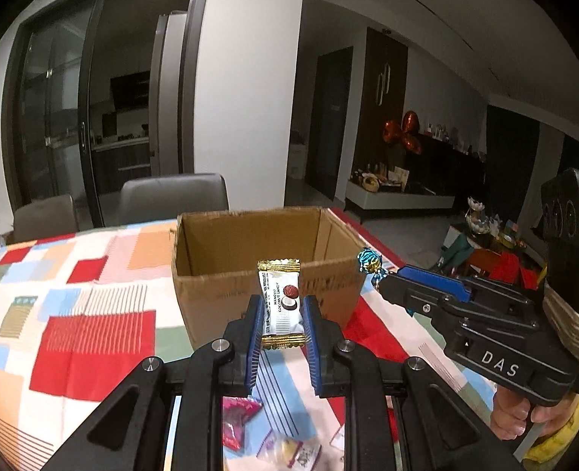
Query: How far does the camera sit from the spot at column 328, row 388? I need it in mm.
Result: 64 mm.
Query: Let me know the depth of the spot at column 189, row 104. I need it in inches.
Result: 42.4 in.
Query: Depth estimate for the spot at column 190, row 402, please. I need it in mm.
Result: 50 mm.
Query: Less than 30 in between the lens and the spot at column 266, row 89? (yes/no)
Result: No.
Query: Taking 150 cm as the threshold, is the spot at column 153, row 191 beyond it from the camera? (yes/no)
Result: No.
